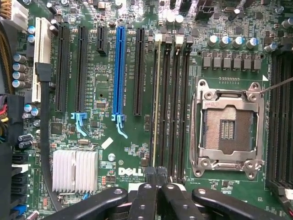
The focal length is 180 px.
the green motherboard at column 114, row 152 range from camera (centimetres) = 19.3
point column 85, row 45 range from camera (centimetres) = 18.9
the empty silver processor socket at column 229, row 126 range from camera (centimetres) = 18.9
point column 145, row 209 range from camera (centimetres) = 8.2
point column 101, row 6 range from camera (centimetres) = 19.1
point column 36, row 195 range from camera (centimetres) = 19.5
